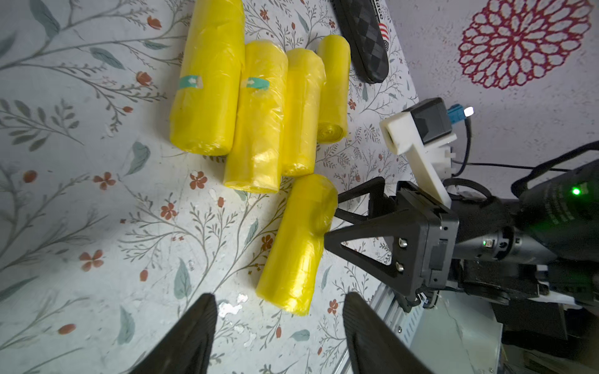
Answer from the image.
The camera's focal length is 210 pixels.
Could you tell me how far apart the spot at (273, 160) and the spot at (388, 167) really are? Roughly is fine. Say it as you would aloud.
Twenty-nine centimetres
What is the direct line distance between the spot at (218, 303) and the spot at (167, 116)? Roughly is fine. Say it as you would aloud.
Seventeen centimetres
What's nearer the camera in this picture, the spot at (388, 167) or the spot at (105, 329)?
The spot at (105, 329)
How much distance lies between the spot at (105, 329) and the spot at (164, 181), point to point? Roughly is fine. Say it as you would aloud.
Eleven centimetres
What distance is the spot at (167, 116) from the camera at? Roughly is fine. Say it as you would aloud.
Nineteen centimetres
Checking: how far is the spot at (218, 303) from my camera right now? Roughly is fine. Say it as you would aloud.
Nineteen centimetres
